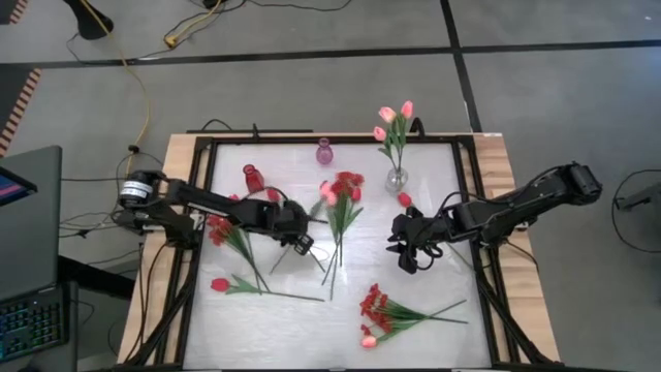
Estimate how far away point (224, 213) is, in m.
0.740
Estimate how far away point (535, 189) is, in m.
0.693
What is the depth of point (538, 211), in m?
0.790
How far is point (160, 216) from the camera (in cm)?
77.7
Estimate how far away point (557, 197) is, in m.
0.680
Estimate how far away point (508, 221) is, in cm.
86.2
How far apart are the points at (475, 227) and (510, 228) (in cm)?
22.8
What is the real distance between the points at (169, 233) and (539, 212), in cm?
94.1
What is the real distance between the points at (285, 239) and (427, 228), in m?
0.395
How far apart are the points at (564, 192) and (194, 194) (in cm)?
76.8
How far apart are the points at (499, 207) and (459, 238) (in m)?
0.109
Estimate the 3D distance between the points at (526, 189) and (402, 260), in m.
0.318
